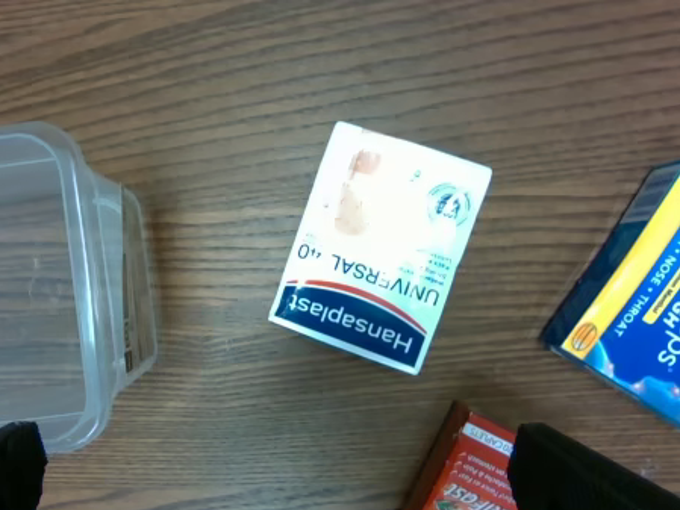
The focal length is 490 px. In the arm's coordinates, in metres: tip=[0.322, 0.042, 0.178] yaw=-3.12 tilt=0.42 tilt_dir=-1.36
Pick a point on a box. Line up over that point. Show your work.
Box: pixel (656, 320)
Going straight down, the gripper lands at: (296, 333)
Offset right in the image ≈ 0.172 m
Offset up in the image ≈ 0.010 m
Image right, in the arm's axes = (cos(yaw), sin(yaw)) = (cos(-3.12), sin(-3.12)) = (-1.000, -0.022)
Image up, in the arm's axes = (-sin(yaw), cos(yaw)) = (0.022, -1.000)
Move = offset right · image right + offset up · image up = 0.172 · (-1.000, -0.022) + 0.010 · (0.022, -1.000) = (-0.172, -0.014) m
New position = tip + move = (0.322, 0.042) + (-0.172, -0.014) = (0.150, 0.028) m
Distance to move = √((-0.172)² + (-0.014)²) = 0.173 m
Lined up before moving (within 0.02 m)? 0.173 ≥ 0.02, so no
